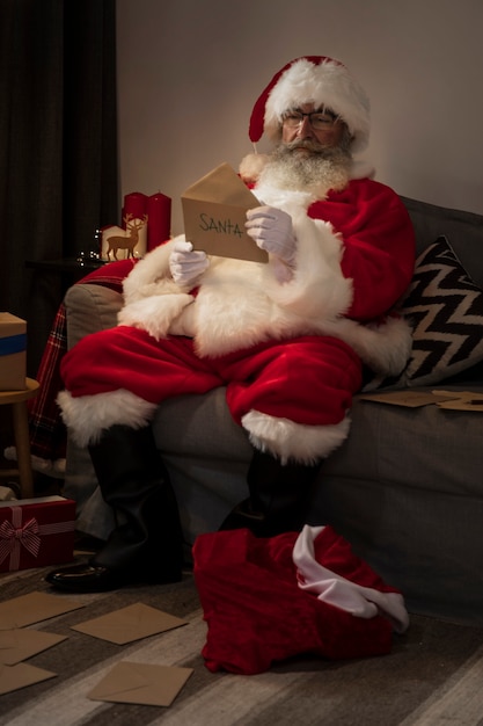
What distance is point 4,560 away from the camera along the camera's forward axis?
2.30m

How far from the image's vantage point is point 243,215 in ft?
7.45

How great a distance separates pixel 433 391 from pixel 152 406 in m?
0.67

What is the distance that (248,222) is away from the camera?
89.2 inches

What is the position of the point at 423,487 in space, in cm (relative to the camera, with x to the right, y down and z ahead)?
(39, 27, 210)

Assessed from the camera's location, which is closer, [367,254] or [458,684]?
[458,684]

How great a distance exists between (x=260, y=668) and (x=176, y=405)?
0.72 meters

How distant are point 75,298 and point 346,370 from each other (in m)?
0.76

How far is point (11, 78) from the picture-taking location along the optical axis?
341cm

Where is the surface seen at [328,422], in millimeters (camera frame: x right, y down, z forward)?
(187, 128, 2105)

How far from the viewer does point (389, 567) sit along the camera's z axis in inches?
85.6

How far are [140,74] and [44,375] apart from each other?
1.50m

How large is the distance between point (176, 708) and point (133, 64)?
2.73 metres

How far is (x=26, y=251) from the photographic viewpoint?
353 centimetres

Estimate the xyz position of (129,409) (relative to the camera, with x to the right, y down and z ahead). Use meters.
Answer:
(-0.26, 0.11, 2.27)

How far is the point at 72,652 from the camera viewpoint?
1873mm

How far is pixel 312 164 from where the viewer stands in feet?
8.58

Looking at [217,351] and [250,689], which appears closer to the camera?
[250,689]

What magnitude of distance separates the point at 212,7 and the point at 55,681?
259 centimetres

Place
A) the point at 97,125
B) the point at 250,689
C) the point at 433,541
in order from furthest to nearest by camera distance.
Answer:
1. the point at 97,125
2. the point at 433,541
3. the point at 250,689

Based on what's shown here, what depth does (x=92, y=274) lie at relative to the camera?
2699 millimetres

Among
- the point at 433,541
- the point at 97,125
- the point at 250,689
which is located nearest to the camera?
the point at 250,689
